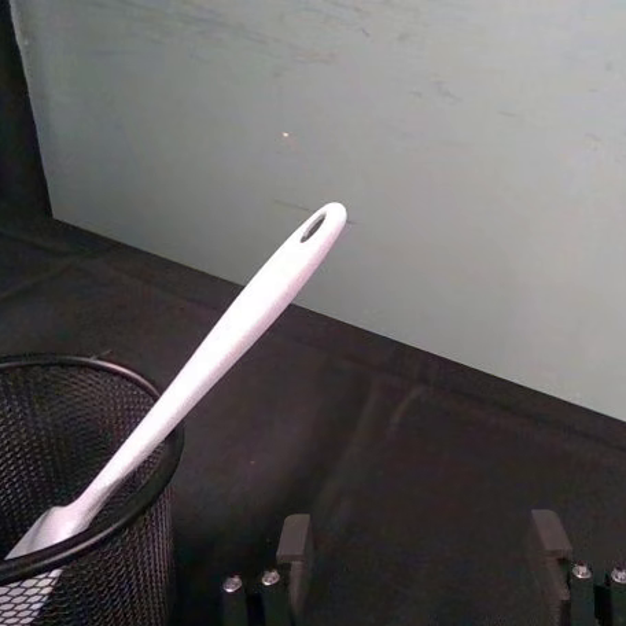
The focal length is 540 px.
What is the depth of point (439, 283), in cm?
72.1
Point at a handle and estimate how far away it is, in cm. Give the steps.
Pixel: (288, 268)
Edge pixels: (88, 509), (341, 206)
Size in the image = sqrt((341 - 88)**2 + (509 - 206)**2) = 395 px
Real size ~ 12.7 cm
Depth = focal length * real size / size in the image = 540 * 12.7 / 395 = 17.4 cm
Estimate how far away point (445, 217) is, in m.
0.674
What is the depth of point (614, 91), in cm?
54.9
